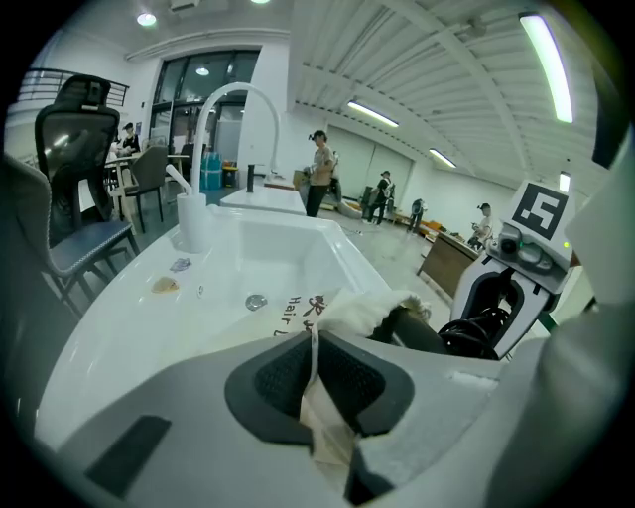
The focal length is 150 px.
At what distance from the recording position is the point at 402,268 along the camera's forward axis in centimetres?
220.9

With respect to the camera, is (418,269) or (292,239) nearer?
(292,239)

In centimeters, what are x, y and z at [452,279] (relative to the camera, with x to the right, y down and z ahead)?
(182.1, 31.4, 157.9)

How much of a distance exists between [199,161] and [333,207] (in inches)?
165.08

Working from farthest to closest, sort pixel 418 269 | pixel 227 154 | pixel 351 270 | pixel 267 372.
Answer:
pixel 227 154, pixel 418 269, pixel 351 270, pixel 267 372

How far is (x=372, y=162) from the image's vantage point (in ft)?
13.349

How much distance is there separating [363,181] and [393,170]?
1.167 metres

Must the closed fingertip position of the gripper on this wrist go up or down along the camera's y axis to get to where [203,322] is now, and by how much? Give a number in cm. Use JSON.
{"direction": "down", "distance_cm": 6.7}

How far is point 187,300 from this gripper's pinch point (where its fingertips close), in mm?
222

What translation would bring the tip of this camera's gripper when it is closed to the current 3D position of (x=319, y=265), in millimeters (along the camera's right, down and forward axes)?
(3, -25, 327)

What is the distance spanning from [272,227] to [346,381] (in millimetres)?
467

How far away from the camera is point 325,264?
411mm

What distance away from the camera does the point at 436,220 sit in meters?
4.164

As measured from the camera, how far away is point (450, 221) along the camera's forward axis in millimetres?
3645

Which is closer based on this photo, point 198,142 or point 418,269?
point 198,142

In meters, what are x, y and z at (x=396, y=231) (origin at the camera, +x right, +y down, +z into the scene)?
(2.274, -0.684, 3.928)

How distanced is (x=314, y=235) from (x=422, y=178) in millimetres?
5976

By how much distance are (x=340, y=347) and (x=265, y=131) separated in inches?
185.14

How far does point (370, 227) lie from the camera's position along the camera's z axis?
369.8 cm

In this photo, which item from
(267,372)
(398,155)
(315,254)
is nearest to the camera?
(267,372)

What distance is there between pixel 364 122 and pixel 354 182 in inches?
70.68

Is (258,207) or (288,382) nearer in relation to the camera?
(288,382)

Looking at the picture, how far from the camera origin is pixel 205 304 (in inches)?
9.20

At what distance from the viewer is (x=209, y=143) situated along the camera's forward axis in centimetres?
307.8

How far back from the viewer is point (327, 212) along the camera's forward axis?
12.943ft

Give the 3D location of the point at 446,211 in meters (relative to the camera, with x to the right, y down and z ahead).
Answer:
(4.143, -1.396, 3.767)

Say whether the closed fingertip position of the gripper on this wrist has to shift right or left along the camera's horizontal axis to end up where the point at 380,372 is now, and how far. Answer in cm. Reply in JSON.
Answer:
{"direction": "right", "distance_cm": 2.1}
